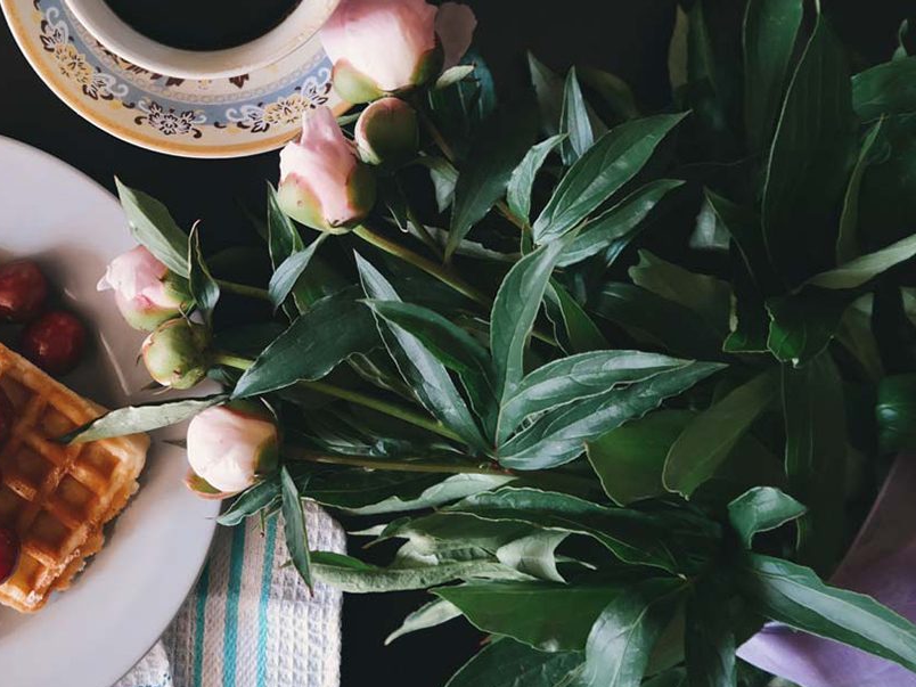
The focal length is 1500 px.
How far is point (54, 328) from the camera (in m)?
0.887
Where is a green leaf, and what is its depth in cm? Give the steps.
Pixel: (810, 160)
Opposite edges: (793, 278), (824, 17)
Apparent span = √((824 - 793)² + (278 - 17)²) = 263 px
Actual span ≈ 9.5 cm
Depth = focal length × actual span / apparent span = 1500 × 9.5 / 263 = 54.2 cm
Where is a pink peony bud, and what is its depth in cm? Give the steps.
Pixel: (324, 177)
Opposite edges: (309, 111), (337, 229)
Apparent span = √((337 - 309)² + (229 - 111)²) = 121 px
Actual span ≈ 4.5 cm
Depth = focal length × actual span / apparent span = 1500 × 4.5 / 121 = 55.8 cm
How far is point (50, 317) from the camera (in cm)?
89.3
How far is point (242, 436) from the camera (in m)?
0.582
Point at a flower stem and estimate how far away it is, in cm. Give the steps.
Pixel: (354, 399)
Opposite edges: (214, 353), (457, 433)
Apparent span = √((457 - 214)² + (433 - 353)²) = 256 px
Actual span ≈ 10.4 cm
Depth = focal length × actual span / apparent span = 1500 × 10.4 / 256 = 60.9 cm
